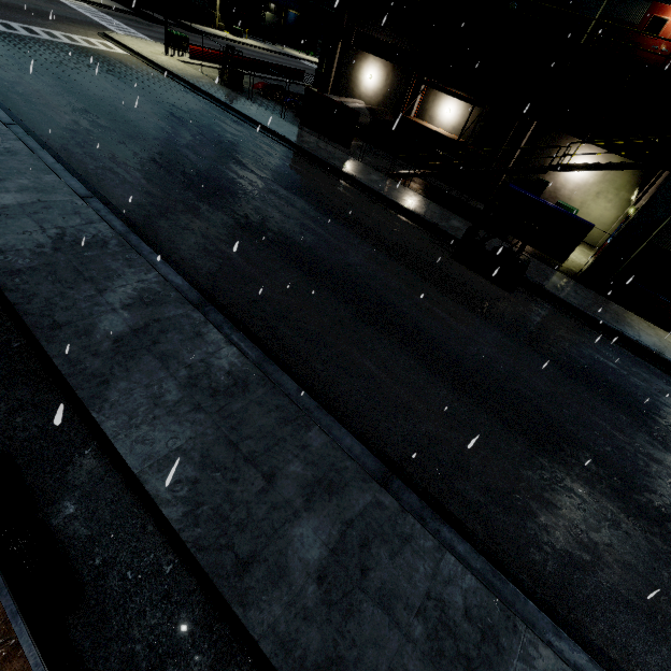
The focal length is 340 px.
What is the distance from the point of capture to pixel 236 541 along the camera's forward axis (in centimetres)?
437

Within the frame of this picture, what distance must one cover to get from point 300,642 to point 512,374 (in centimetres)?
768

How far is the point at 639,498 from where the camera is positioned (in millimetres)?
7177

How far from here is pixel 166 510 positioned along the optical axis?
14.5ft

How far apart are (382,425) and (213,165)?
12475 millimetres

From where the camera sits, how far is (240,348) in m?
6.69

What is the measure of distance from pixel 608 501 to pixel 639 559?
39.9 inches

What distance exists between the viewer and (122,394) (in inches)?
212

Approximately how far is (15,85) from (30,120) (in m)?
4.01

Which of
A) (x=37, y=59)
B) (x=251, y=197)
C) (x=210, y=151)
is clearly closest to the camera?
(x=251, y=197)

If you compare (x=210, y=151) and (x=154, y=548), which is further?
(x=210, y=151)

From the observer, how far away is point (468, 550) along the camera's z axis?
5.09 m

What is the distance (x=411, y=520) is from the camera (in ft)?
17.0

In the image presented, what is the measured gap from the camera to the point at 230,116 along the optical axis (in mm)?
19549

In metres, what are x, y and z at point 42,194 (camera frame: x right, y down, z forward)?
(-7.28, -3.52, 8.59)

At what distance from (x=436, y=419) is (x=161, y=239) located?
8.16 meters

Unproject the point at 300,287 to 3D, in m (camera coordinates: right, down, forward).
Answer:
(-0.94, -1.29, 9.26)

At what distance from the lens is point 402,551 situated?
4.84 meters

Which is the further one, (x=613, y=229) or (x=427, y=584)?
(x=613, y=229)

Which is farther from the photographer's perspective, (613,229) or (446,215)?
(613,229)

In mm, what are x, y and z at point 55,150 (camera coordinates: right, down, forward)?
(-8889, -5889, 10955)

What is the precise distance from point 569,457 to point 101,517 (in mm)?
8667

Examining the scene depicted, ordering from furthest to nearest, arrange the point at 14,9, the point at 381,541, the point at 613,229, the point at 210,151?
the point at 14,9
the point at 613,229
the point at 210,151
the point at 381,541
